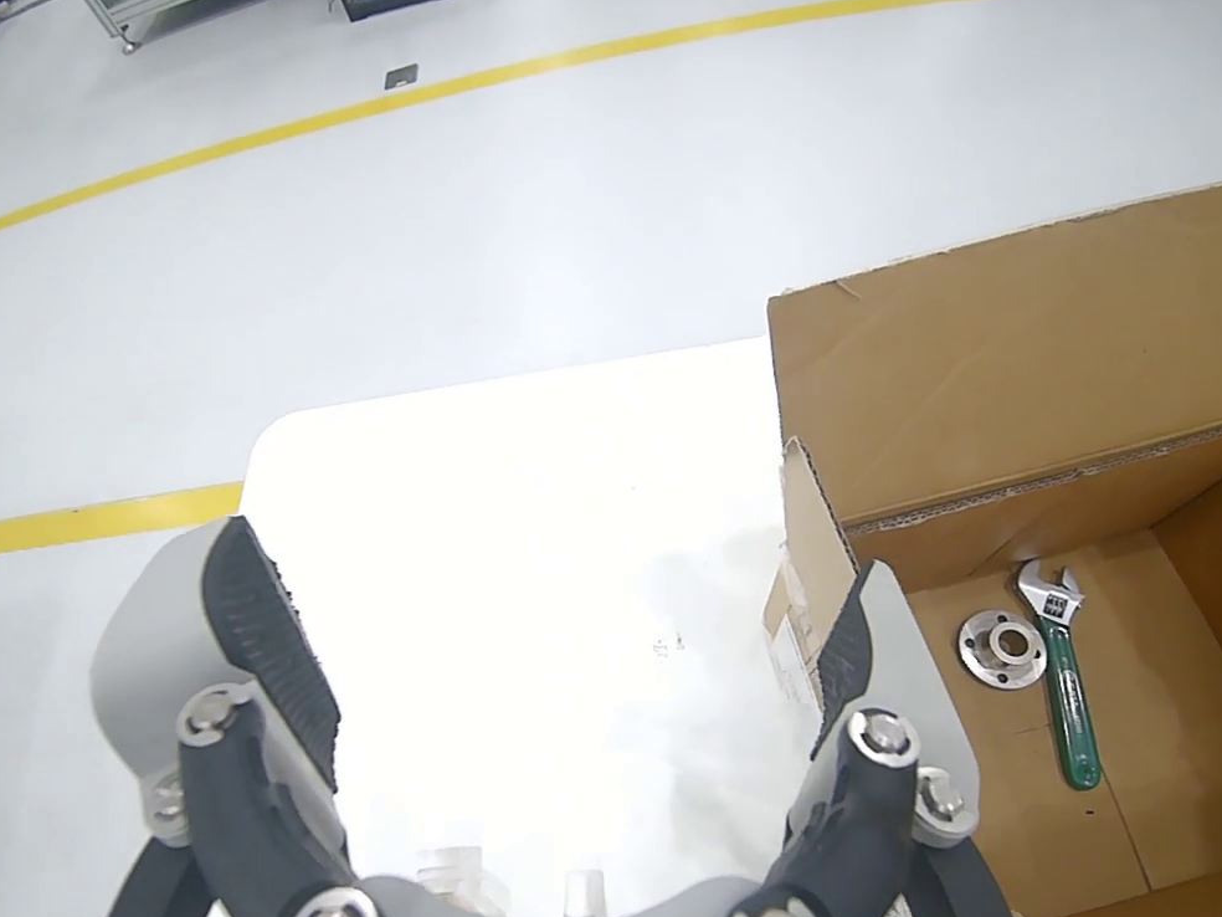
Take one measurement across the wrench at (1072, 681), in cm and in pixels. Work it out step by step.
Physical size ~ 13.6 cm
Endpoints: (1046, 582), (1099, 783)
Size in the image = sqrt((1099 - 1046)**2 + (783 - 582)**2) = 208 px
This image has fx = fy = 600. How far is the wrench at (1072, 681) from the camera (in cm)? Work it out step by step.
Depth = focal length * physical size / size in the image = 600 * 13.6 / 208 = 39.2 cm
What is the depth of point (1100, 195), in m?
1.293
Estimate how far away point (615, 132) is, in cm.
163.7
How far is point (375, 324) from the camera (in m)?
1.494
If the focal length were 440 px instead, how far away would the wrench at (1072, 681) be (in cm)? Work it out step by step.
Depth = focal length * physical size / size in the image = 440 * 13.6 / 208 = 28.8 cm
